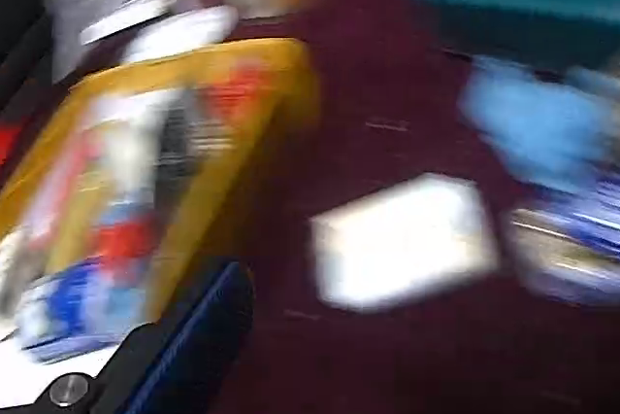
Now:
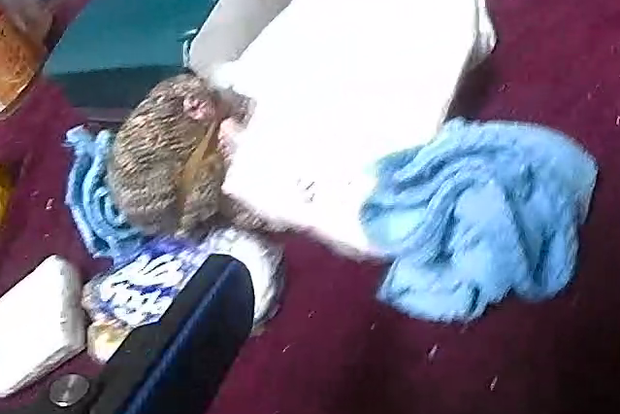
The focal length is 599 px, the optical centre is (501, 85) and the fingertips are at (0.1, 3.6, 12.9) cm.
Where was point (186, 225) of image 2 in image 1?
out of view
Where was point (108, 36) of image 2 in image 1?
out of view
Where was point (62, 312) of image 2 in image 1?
[460, 229]
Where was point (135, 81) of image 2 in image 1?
[553, 29]
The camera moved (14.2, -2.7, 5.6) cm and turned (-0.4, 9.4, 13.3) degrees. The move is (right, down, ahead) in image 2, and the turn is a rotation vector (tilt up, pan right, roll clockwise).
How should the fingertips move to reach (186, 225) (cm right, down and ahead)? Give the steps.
Match in image 1: out of view, so can't triangulate
Depth by eye ≈ 17.3 cm
Right of the camera ≈ -10.3 cm
Down from the camera ≈ 4.6 cm
Offset = (right, down, depth) - fingertips = (-10.3, 4.6, 17.3) - (0.1, 3.6, 12.9) = (-10.4, 1.0, 4.4) cm
Between the fingers? no
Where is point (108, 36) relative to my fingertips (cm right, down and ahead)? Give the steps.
Match in image 1: out of view, so can't triangulate
Depth by eye ≈ 25.0 cm
Right of the camera ≈ -19.5 cm
Down from the camera ≈ -2.4 cm
Offset = (right, down, depth) - fingertips = (-19.5, -2.4, 25.0) - (0.1, 3.6, 12.9) = (-19.6, -6.0, 12.1) cm
Between the fingers? no
